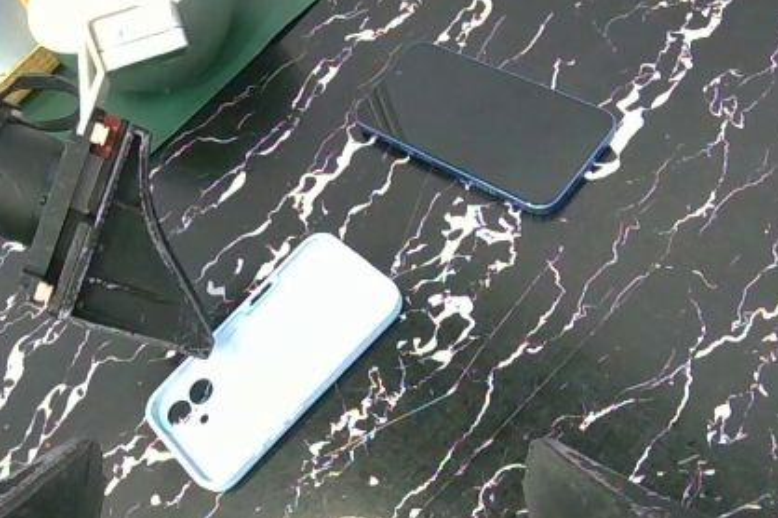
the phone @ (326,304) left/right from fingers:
Right: 6 mm.
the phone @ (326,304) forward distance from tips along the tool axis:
210 mm.
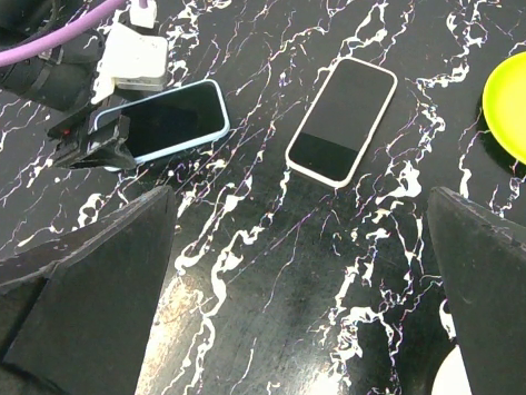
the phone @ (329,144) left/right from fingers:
Right: 28 mm.
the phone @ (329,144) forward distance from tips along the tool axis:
218 mm.
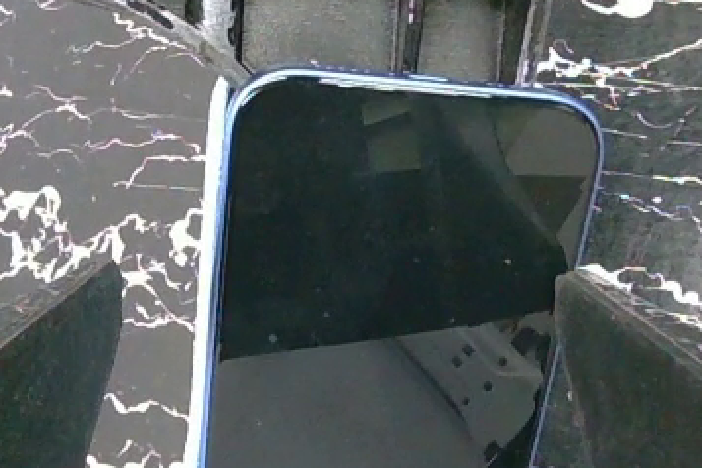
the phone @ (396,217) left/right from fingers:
Right: 11 mm.
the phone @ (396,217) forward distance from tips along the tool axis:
7 mm.
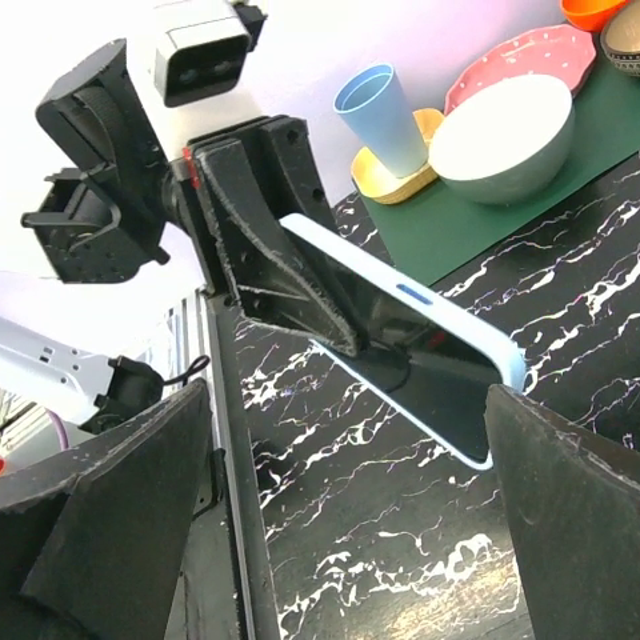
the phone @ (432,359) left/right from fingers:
Right: 36 mm.
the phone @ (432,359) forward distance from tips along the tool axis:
51 mm.
